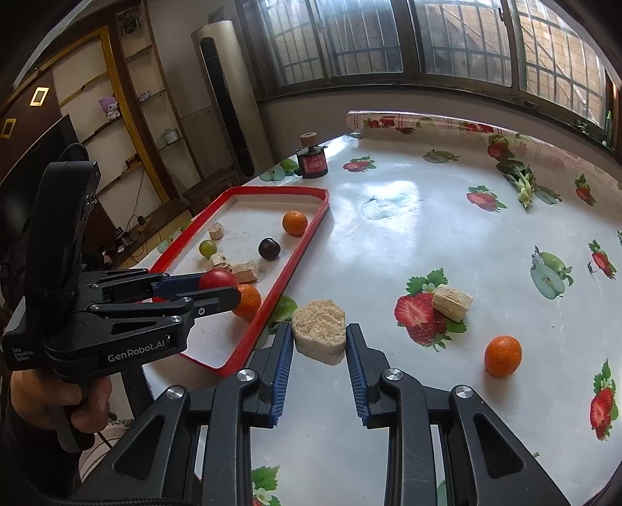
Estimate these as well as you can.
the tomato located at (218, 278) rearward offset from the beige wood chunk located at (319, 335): 6 centimeters.
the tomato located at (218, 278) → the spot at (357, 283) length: 15 centimeters.
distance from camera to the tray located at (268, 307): 23 centimeters.
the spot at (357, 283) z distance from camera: 26 centimeters.
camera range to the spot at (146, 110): 125 centimeters.
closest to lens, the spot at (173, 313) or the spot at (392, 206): The spot at (173, 313).
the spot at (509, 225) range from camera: 27 centimeters.
